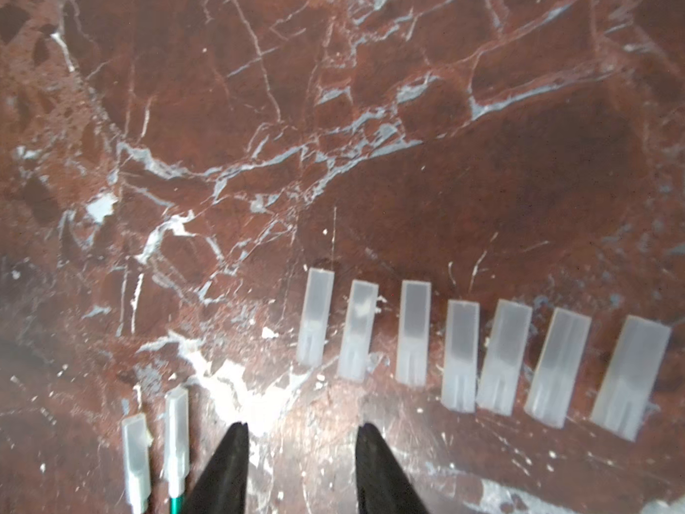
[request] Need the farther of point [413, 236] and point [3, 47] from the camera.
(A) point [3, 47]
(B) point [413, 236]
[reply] A
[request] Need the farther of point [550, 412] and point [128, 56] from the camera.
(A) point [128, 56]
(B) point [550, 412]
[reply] A
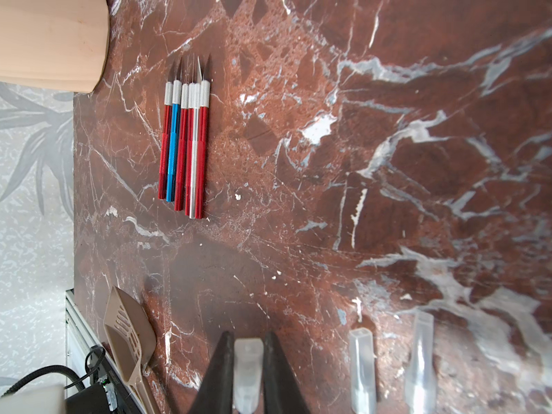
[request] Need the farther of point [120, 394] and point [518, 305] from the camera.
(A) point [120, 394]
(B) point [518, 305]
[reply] A
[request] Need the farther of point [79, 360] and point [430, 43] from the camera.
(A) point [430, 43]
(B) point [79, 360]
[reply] B
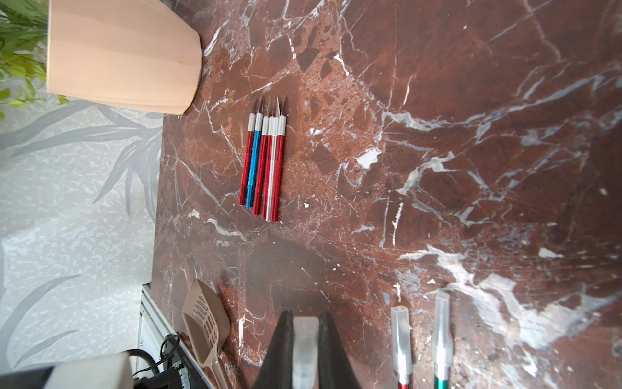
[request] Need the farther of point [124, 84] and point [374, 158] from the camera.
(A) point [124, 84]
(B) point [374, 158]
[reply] A
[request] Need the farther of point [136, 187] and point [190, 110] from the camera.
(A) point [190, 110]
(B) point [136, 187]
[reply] B
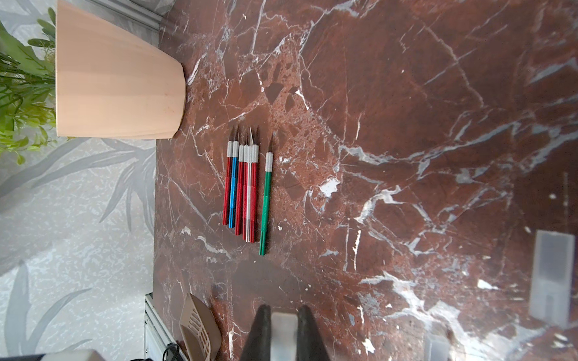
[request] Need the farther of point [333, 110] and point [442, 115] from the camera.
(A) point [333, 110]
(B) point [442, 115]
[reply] A
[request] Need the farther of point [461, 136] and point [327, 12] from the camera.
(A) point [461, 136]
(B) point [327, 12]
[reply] B
